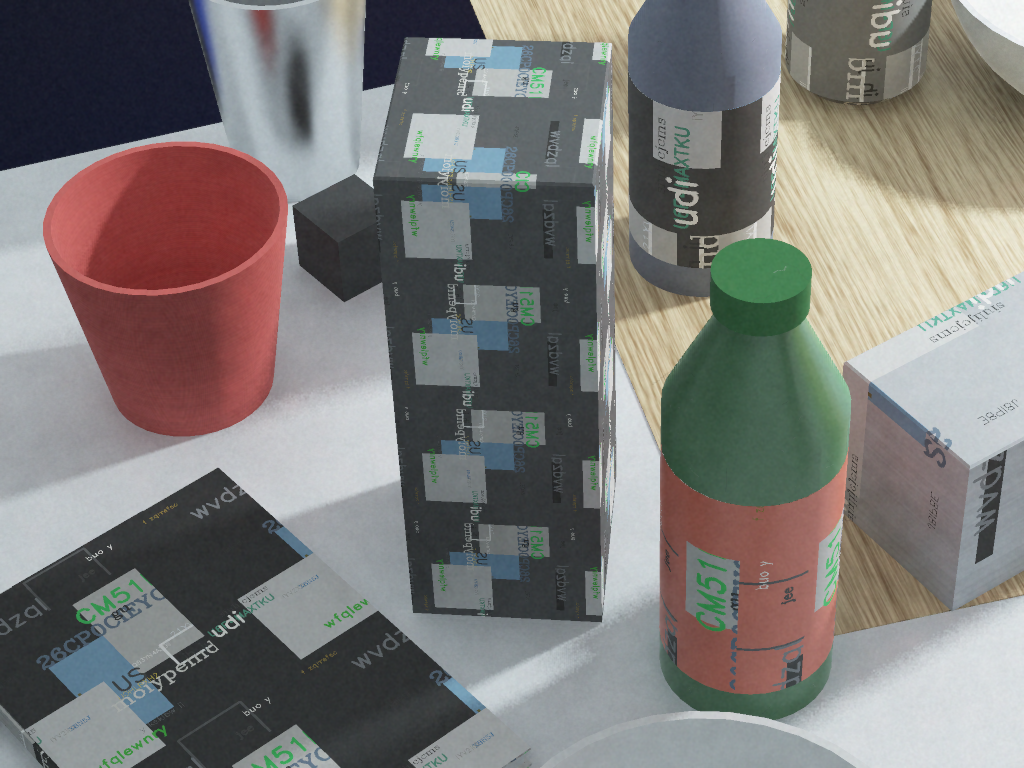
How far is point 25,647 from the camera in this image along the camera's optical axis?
861 mm

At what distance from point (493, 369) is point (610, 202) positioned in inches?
2.83

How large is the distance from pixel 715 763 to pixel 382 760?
0.361 feet

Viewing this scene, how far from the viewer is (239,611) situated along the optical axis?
0.87m

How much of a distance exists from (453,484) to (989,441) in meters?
0.18

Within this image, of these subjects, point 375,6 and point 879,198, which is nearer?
point 879,198

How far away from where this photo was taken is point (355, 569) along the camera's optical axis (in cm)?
89.5

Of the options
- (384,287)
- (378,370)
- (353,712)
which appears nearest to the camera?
(384,287)

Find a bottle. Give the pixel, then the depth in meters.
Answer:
[752, 493], 0.762 meters

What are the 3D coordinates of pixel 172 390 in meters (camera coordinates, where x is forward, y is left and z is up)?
(0.927, 0.126, -0.002)

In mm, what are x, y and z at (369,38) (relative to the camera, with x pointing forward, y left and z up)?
(1502, 86, 208)

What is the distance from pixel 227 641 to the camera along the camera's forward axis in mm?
860

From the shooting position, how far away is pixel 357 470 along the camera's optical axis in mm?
932

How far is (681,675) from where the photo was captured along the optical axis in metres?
0.84

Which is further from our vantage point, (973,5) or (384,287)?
(973,5)

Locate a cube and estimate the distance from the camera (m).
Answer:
(340, 237), 0.985 m

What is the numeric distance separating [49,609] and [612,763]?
21.5 centimetres

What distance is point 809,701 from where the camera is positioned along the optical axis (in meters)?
0.84

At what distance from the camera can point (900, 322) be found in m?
0.98
